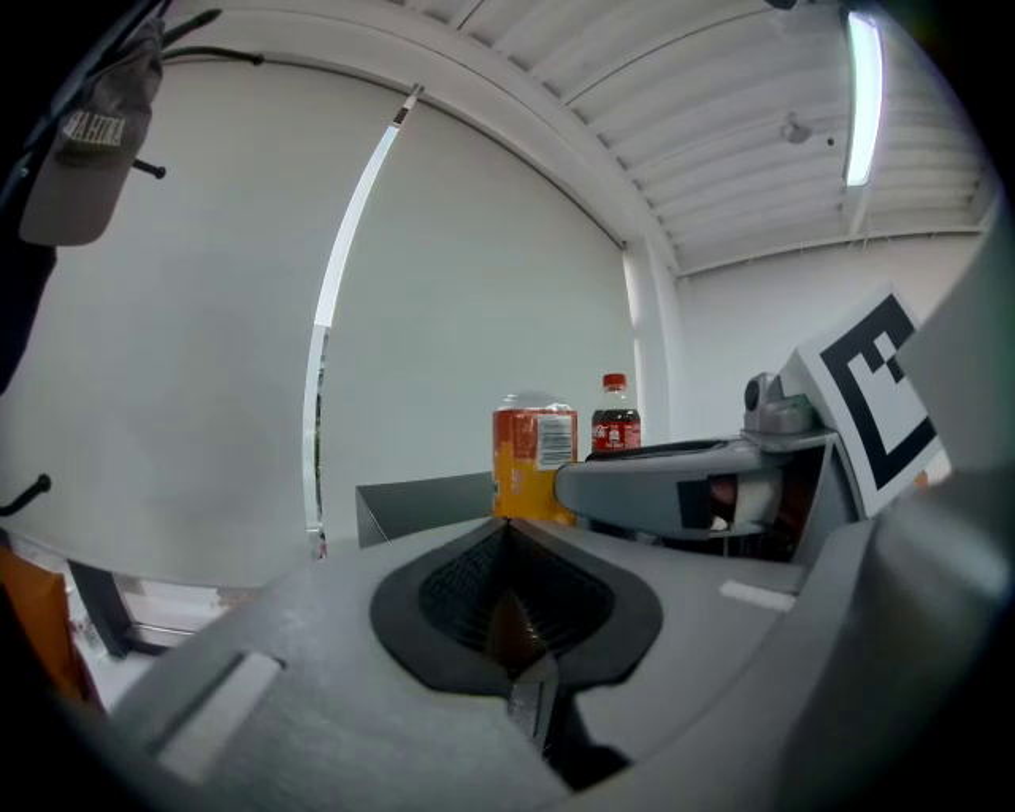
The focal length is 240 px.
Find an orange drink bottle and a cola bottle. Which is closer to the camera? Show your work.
Orange drink bottle: at (535, 460), depth: about 15.5 cm
Cola bottle: at (616, 425), depth: about 26.3 cm
Depths: 15.5 < 26.3
Closer: orange drink bottle
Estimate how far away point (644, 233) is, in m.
1.574
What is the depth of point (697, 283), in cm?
206.6
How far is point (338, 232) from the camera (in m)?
0.471
